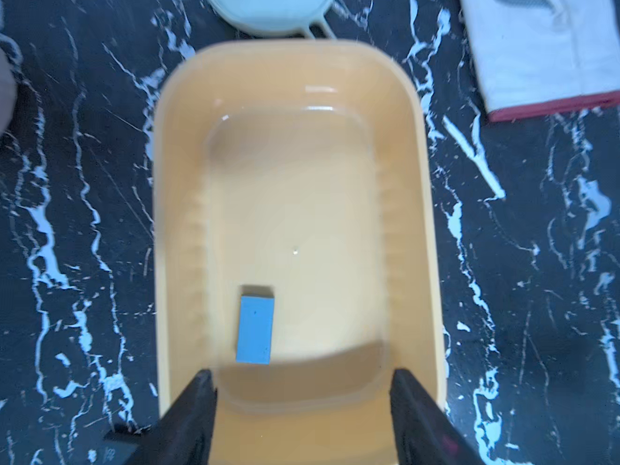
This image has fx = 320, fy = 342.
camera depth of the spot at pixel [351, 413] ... 0.235 meters
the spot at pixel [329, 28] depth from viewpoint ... 0.253 meters
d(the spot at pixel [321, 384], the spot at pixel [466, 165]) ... 0.203 meters
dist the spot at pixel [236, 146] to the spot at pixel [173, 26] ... 0.107 meters
